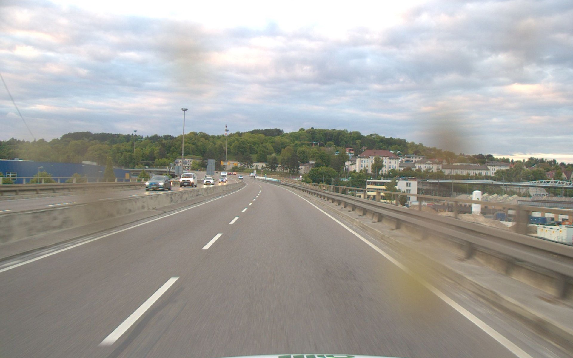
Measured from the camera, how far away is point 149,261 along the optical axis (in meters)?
8.71

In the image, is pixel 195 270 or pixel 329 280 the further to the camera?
pixel 195 270

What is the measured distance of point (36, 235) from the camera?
11068mm

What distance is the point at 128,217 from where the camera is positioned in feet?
55.2

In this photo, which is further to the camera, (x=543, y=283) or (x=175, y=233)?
(x=175, y=233)

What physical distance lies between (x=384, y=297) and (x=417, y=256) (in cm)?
323

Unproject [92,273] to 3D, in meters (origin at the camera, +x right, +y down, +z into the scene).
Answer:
(-3.11, 1.46, 7.56)

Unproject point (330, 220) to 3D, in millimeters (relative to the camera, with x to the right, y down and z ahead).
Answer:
(1431, 1563, 17666)

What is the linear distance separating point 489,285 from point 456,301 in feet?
1.63

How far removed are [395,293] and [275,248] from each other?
422cm

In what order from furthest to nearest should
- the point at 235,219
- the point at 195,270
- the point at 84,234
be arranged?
the point at 235,219 → the point at 84,234 → the point at 195,270

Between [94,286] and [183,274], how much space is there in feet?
4.52

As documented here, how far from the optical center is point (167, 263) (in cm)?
857

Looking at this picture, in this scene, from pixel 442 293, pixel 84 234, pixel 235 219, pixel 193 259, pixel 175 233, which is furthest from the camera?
pixel 235 219

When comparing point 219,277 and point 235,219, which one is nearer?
point 219,277

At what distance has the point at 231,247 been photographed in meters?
10.6

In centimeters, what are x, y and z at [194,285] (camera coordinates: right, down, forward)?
(-136, 147, 679)

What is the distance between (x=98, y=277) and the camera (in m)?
7.19

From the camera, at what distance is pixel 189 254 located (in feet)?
31.4

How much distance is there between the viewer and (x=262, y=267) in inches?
323

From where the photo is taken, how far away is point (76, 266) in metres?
8.23

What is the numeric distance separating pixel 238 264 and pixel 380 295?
302cm

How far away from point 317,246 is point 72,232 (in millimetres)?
6331
